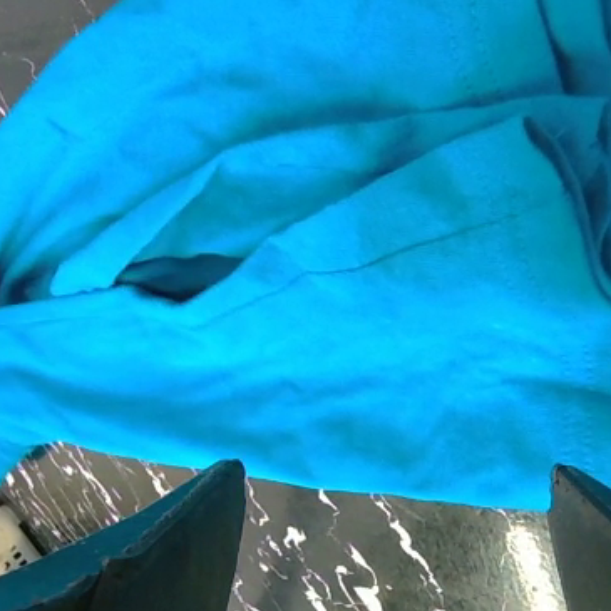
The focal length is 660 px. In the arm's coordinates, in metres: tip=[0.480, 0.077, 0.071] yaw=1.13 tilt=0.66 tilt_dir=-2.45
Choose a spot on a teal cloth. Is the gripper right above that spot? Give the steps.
Teal cloth: pixel (347, 235)
Spot straight below the gripper: (493, 380)
Offset right in the image: about -0.039 m
Offset up in the image: about 0.037 m
Image right, in the arm's axes = (cos(yaw), sin(yaw)) = (cos(1.13), sin(1.13)) = (0.427, 0.904)
Image up, in the arm's axes = (-sin(yaw), cos(yaw)) = (-0.904, 0.427)
Move = offset right * image right + offset up * image up = -0.039 * (0.427, 0.904) + 0.037 * (-0.904, 0.427) = (-0.050, -0.019) m
New position = tip + move = (0.480, 0.077) + (-0.050, -0.019) = (0.430, 0.058) m
Distance to move = sqrt((-0.050)^2 + (-0.019)^2) = 0.053 m
Lined up (within 0.02 m)? 0.053 >= 0.02, so no
